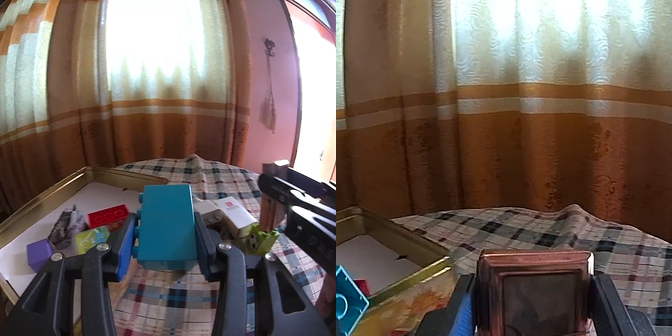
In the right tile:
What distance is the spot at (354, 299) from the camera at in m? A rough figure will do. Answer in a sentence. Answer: Looking through the camera, the spot at (354, 299) is about 0.14 m away.
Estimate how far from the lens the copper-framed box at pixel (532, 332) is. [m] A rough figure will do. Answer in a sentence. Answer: As far as I can tell, the copper-framed box at pixel (532, 332) is 0.10 m from the camera.
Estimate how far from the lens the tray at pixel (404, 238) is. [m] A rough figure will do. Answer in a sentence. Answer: Looking through the camera, the tray at pixel (404, 238) is about 0.34 m away.
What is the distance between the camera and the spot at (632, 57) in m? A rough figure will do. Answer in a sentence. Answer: Relative to the camera, the spot at (632, 57) sits at a depth of 0.63 m.
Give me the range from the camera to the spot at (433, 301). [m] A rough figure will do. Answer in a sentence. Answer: The spot at (433, 301) is at a depth of 0.26 m.
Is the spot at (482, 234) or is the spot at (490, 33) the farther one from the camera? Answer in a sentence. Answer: Of the spot at (482, 234) and the spot at (490, 33), the one sitting further away is the spot at (490, 33).
